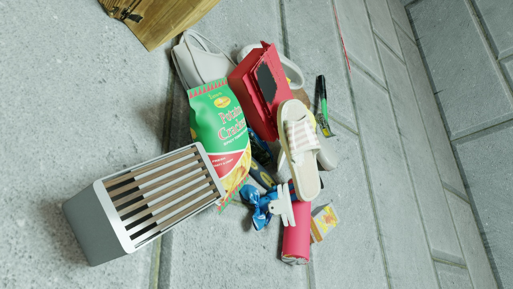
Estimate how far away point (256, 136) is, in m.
0.99
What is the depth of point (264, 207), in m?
0.87
